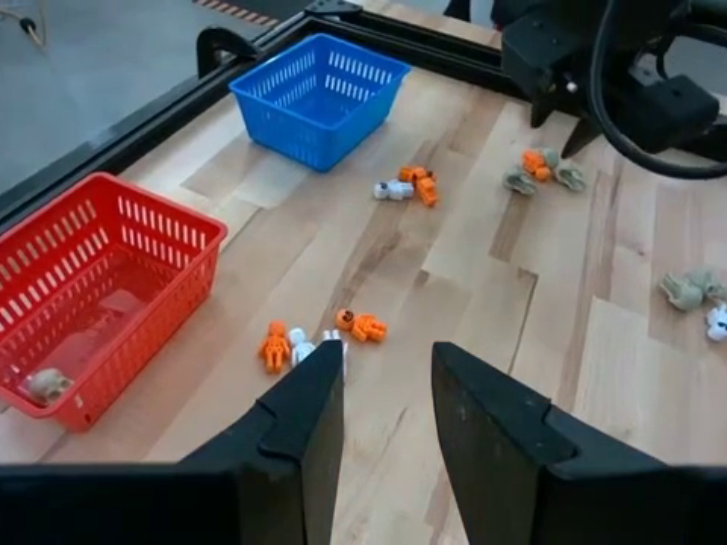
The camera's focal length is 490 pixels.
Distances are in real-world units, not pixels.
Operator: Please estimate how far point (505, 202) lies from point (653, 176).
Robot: 0.182 m
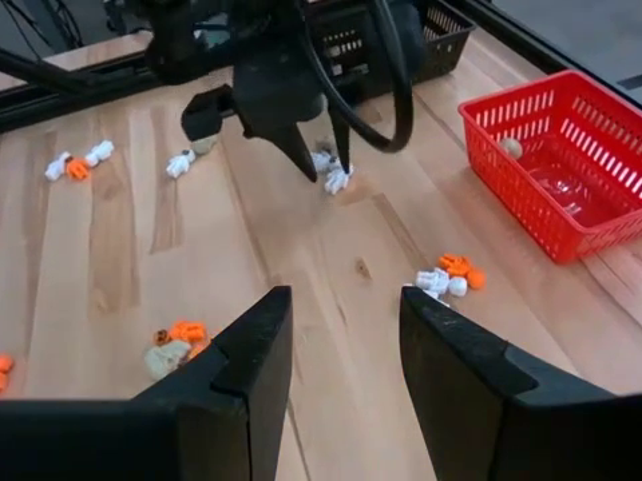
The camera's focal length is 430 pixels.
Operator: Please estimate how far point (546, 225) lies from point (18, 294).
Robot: 0.421 m
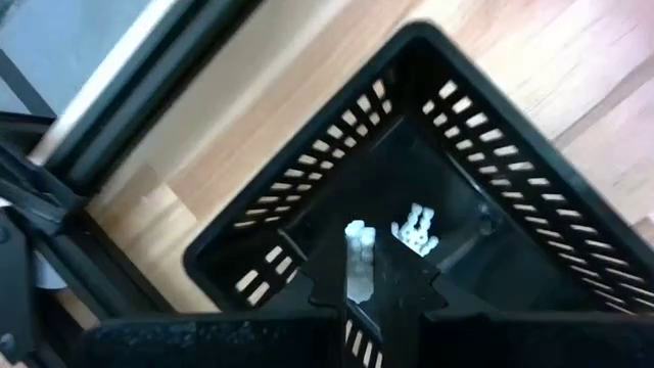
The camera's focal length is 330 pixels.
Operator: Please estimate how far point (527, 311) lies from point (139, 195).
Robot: 0.201 m
